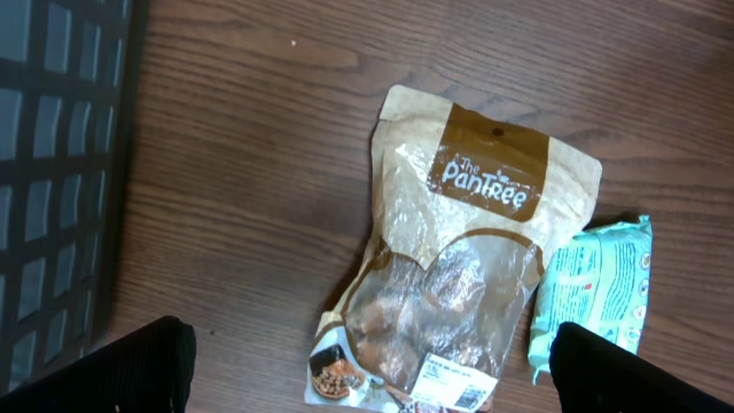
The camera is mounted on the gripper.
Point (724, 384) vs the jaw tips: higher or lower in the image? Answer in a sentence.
Point (724, 384) is lower in the image.
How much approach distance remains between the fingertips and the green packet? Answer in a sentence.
It's 0.135 meters.
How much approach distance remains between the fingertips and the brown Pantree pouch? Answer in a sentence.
It's 0.146 meters.
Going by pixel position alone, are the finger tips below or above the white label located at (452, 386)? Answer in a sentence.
In the picture, the finger tips are above the white label located at (452, 386).
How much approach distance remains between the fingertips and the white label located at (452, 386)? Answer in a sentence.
It's 0.101 meters.
